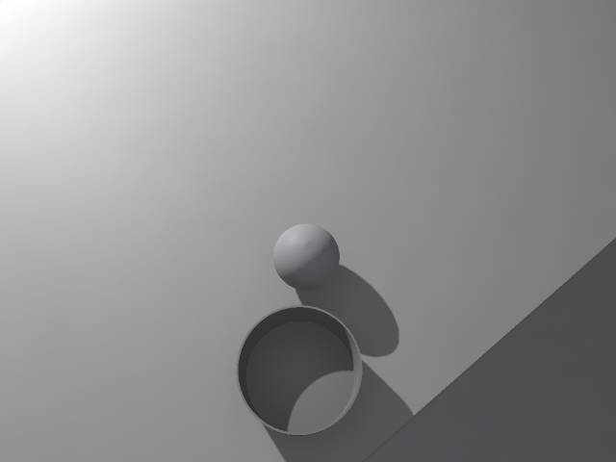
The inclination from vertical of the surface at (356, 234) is 90 deg.
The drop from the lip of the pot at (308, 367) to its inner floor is 0.040 meters.
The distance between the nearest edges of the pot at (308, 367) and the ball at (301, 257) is 0.022 meters.
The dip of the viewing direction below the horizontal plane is 62 deg.
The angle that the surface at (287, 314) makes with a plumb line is 2 deg.
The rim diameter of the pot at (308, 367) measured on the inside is 0.105 meters.
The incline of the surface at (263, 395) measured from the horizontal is 0 deg.
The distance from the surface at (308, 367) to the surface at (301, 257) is 0.106 meters.
